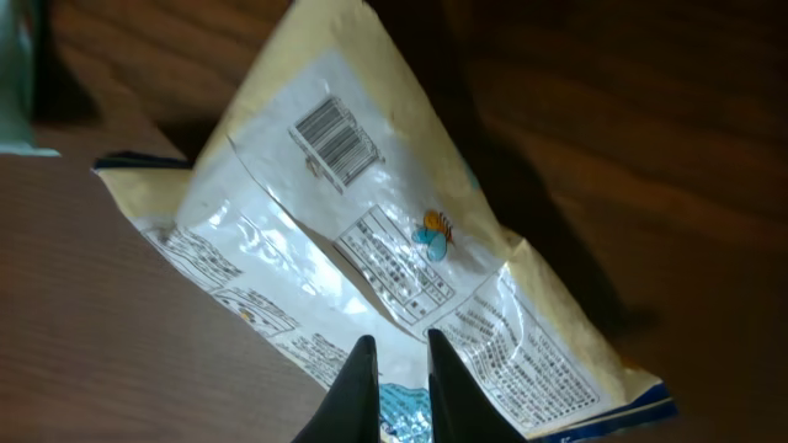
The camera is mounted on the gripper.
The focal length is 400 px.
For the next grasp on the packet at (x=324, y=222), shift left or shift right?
left
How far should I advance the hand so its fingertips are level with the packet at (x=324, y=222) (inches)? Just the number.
2.0
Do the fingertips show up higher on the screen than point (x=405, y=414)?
yes
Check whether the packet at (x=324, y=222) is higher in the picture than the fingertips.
yes
